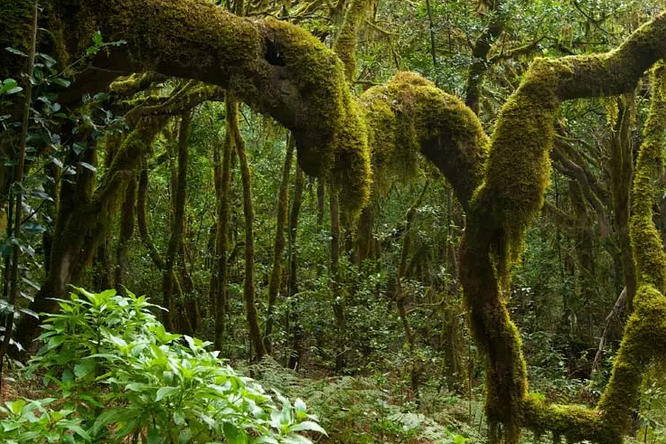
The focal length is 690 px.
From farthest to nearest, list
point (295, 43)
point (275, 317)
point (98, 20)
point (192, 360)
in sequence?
point (275, 317), point (295, 43), point (98, 20), point (192, 360)

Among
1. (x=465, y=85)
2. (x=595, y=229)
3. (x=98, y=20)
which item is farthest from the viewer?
(x=595, y=229)

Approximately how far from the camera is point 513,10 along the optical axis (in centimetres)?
1007

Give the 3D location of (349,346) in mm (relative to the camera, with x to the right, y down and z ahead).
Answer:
(303, 2205, 12235)

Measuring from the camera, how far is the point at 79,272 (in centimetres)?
1033

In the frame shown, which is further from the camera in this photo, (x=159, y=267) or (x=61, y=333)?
(x=159, y=267)

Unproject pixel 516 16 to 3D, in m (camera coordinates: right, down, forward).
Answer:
(2.78, -3.11, 10.13)

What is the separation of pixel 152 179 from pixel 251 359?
24.4ft

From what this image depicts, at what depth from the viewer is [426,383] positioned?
38.1 ft

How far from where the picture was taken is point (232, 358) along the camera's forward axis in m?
12.9

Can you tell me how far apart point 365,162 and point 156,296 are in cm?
1082

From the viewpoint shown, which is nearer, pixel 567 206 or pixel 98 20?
pixel 98 20

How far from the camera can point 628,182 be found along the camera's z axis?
34.1 ft

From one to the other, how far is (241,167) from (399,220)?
694 centimetres

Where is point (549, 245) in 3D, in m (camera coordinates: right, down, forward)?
(6.14, 0.67, 18.99)

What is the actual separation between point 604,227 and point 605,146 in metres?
1.86

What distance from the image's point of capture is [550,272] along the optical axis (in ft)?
59.5

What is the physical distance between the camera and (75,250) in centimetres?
995

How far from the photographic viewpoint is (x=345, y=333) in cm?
1216

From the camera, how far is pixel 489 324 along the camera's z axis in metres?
6.18

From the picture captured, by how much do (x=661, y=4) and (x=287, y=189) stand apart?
730 cm

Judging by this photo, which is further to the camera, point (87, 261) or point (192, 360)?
point (87, 261)

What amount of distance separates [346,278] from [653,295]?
23.5 feet
